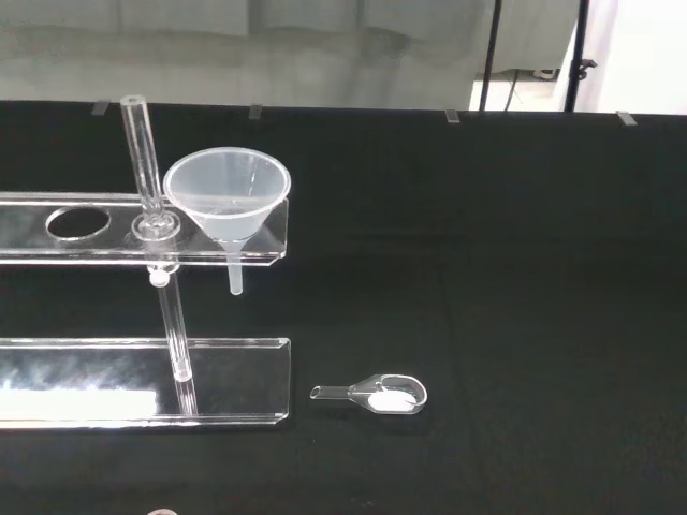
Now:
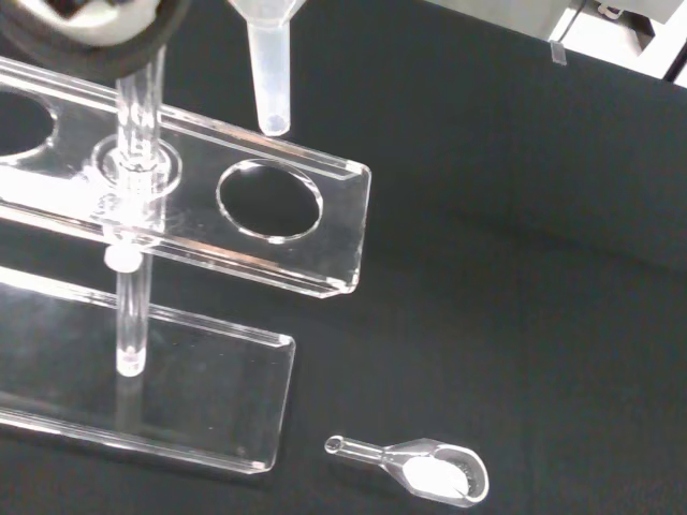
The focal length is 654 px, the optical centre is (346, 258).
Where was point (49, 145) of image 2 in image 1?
[108, 226]
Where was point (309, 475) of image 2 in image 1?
[314, 416]
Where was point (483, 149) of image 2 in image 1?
[407, 194]
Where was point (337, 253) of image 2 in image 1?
[271, 239]
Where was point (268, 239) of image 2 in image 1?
[233, 243]
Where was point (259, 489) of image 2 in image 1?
[280, 432]
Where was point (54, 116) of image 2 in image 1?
[108, 213]
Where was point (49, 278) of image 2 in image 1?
[121, 338]
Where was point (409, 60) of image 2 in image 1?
[342, 149]
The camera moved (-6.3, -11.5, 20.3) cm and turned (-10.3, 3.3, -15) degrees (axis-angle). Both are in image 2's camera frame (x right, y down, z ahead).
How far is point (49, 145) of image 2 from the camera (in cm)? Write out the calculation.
In image 1: (108, 226)
Lens distortion: small
Corrected for the turn = (108, 226) rotated by (10.3, -3.3, 15) degrees = (89, 35)
Parallax in y = 35 - 145 = -110 px
Pixels from centre = 35 - 258 = -223 px
Depth = (focal length * move down - pixels from centre * move ahead) / parallax = (654 * (-11.5) - (-223) * 20.3) / (-110) = (-7521 - (-4526.9)) / (-110) = -2994.1 / (-110) = 27.2 cm
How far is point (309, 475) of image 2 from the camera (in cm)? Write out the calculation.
In image 1: (314, 416)
Lens distortion: small
Corrected for the turn = (314, 416) rotated by (10.3, -3.3, 15) degrees = (254, 279)
Parallax in y = 279 - 475 = -196 px
Pixels from centre = 279 - 258 = 21 px
Depth = (focal length * move down - pixels from centre * move ahead) / parallax = (654 * (-11.5) - 21 * 20.3) / (-196) = (-7521 - 426.3) / (-196) = -7947.3 / (-196) = 40.5 cm
